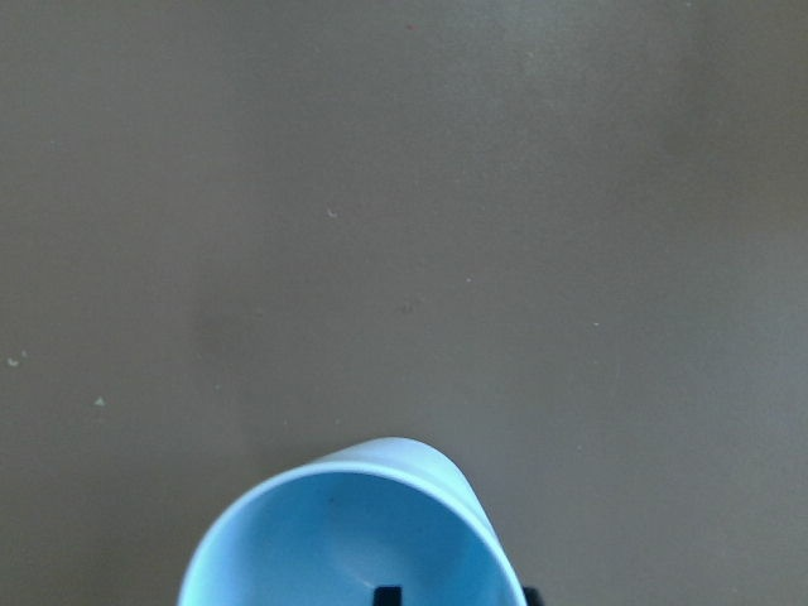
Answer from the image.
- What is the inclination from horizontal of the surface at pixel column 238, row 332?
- 0 deg.
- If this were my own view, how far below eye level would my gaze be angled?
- 87 deg.
